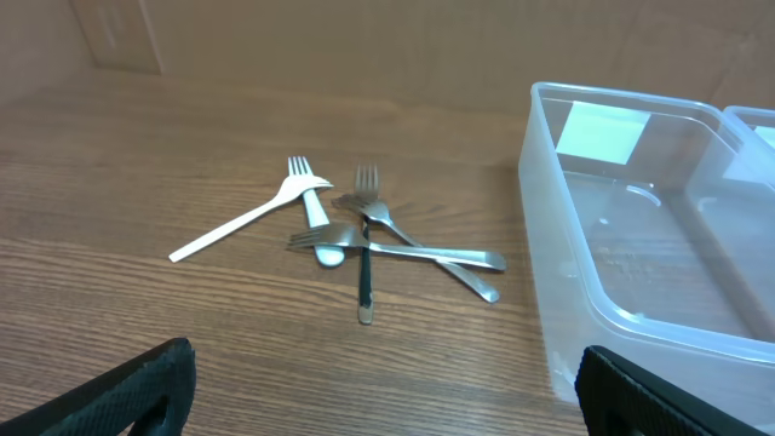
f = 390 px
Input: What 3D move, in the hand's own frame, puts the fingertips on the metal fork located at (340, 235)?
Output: Left 40 millimeters, down 86 millimeters and forward 220 millimeters.
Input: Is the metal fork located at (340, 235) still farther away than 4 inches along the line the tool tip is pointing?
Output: Yes.
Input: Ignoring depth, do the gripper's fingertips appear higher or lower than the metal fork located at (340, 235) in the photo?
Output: Lower.
